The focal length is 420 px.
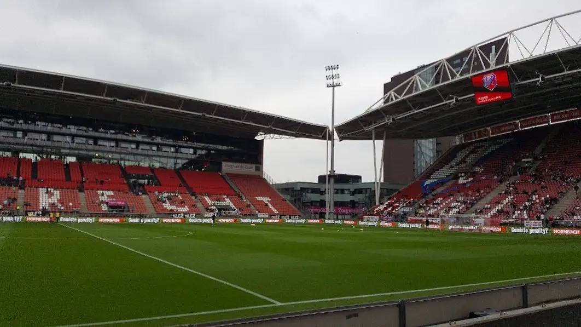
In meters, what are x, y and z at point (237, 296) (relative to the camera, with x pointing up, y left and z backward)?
(-2.95, 1.18, -9.26)

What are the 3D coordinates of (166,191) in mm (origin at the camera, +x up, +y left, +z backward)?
(-3870, 17187, -57875)

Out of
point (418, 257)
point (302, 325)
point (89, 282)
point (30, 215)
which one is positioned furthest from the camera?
point (30, 215)

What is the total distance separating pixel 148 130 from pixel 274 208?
73.6 ft

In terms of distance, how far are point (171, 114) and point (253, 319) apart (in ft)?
171

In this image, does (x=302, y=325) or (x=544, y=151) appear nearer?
(x=302, y=325)

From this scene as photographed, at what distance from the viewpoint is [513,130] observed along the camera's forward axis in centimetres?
5306

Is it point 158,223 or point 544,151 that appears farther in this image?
point 544,151

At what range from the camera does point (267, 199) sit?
64812mm

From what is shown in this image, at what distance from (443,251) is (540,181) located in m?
34.5

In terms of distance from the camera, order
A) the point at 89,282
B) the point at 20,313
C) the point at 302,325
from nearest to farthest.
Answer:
the point at 302,325 < the point at 20,313 < the point at 89,282

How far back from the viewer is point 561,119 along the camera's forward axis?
48.4 meters

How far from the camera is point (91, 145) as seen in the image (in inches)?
2328

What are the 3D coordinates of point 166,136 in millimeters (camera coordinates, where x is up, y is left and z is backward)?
(4148, 19173, -64562)

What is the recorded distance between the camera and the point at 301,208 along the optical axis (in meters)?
78.0

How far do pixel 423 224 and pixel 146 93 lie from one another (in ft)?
111

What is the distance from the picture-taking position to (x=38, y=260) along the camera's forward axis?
13797 mm

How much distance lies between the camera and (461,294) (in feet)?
21.2

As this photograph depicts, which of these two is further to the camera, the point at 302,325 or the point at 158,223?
the point at 158,223

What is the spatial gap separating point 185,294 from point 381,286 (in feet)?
16.0

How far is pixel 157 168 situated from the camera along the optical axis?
63188 mm

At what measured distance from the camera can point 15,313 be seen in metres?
7.45

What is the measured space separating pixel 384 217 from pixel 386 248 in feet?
109
